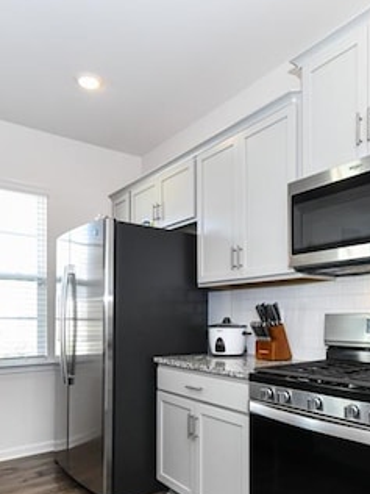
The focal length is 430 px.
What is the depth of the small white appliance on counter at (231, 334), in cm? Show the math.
Endpoints: (207, 333), (249, 333)
Physical size: about 28.0 cm
Apparent size = 249 - 207 = 42 px
Distance = focal length * physical size / apparent size = 430 * 28.0 / 42 = 286.7 cm
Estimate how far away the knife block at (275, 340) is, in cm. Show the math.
Endpoints: (273, 324), (273, 361)
Physical size: about 22.4 cm
Apparent size = 361 - 324 = 37 px
Distance = focal length * physical size / apparent size = 430 * 22.4 / 37 = 260.3 cm
